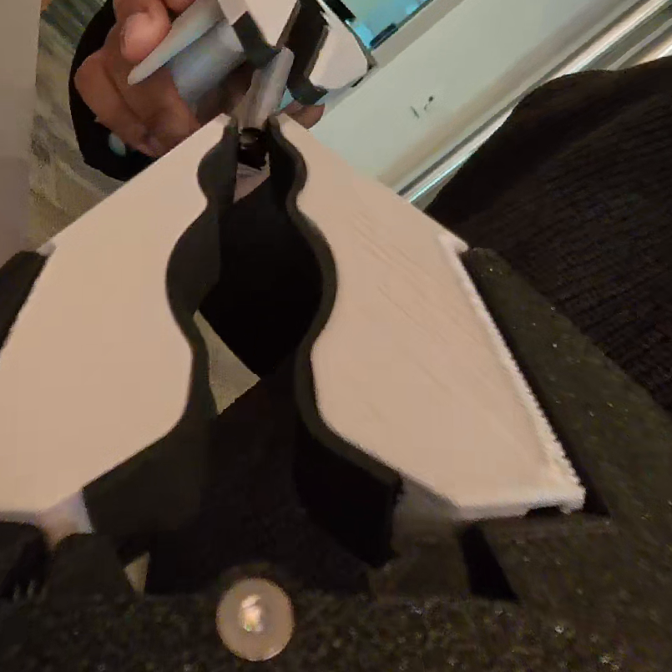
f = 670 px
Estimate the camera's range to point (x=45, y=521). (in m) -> It's 0.065 meters away.
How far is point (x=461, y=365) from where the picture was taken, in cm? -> 8.3 centimeters from the camera.
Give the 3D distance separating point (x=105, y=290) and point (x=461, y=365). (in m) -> My estimate is 0.045 meters.
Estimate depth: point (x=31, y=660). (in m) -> Maybe 0.053 meters.
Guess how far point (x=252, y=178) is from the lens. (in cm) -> Point (x=252, y=178) sits about 35.2 centimeters away.
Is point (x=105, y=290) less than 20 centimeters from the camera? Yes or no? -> Yes
